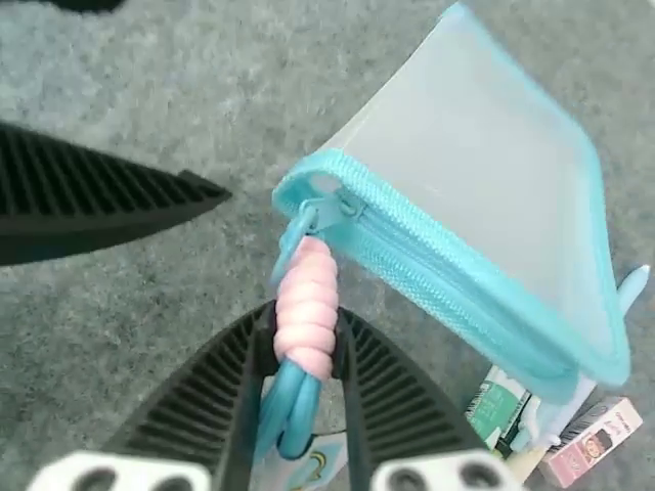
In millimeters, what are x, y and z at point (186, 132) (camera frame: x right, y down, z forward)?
(-84, -63, 257)

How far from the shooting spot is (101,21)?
0.266 meters

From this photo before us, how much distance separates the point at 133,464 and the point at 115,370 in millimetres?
164

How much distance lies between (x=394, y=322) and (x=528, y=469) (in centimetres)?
9.6

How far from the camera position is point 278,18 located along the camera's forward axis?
0.951 feet

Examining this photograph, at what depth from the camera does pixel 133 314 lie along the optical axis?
225mm

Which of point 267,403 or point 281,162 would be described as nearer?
point 267,403

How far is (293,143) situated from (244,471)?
0.207m

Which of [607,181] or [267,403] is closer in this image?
[267,403]

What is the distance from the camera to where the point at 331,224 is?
13.0 centimetres

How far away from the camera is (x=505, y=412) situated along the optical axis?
0.232 metres

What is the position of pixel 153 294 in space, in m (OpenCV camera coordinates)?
(-0.091, 0.024, 0.229)

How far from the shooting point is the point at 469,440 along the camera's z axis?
0.269 feet

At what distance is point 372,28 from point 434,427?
27.9 cm

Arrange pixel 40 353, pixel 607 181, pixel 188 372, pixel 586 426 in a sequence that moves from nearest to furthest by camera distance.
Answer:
pixel 188 372, pixel 40 353, pixel 586 426, pixel 607 181

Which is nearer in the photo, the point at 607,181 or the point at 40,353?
the point at 40,353

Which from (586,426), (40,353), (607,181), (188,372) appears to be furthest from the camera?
(607,181)

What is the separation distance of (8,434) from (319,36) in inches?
10.59

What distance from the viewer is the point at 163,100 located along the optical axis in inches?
10.22

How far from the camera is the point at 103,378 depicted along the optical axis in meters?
0.215

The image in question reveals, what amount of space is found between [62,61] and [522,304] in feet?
0.873

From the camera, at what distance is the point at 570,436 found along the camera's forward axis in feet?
0.785

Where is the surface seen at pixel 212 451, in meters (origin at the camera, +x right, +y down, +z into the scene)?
(-0.021, 0.035, 0.078)
